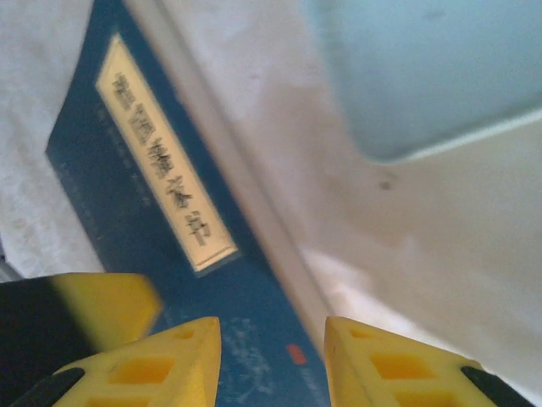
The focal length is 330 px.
Question: If this photo were flipped top-to-bottom, on which side of centre would the pencil case at [432, 68] be: right or left?
Answer: right

Question: Does the part of the pencil case at [432, 68] lie within pixel columns 0 to width / 2?
Answer: no

Question: Which direction, right or left, in the camera's frame, would you tell someone to slide the yellow label at [161, 161] so it sits level with the gripper side to side?
Answer: right

